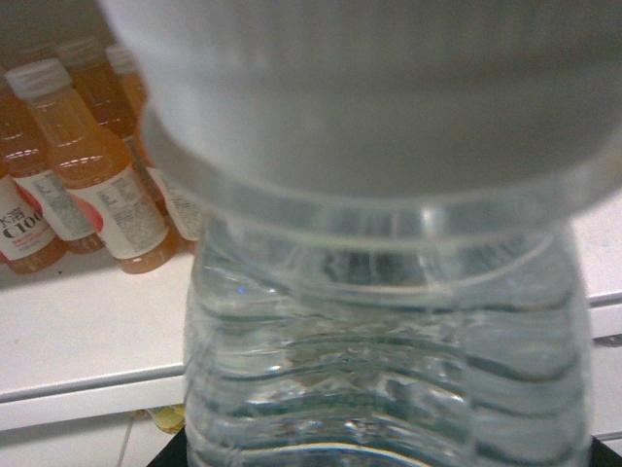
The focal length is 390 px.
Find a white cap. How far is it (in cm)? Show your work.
Position in the image: (40, 78)
Edges: (33, 63), (43, 94)
Size in pixels = sqrt((43 - 33)^2 + (94 - 63)^2) = 33 px
Physical size ≈ 2.4 cm
Distance from the camera = focal length * physical size / size in pixels = 390 * 2.4 / 33 = 28.4 cm
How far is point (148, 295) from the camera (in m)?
0.372
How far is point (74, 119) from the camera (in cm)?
31.6
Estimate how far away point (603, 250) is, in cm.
31.6
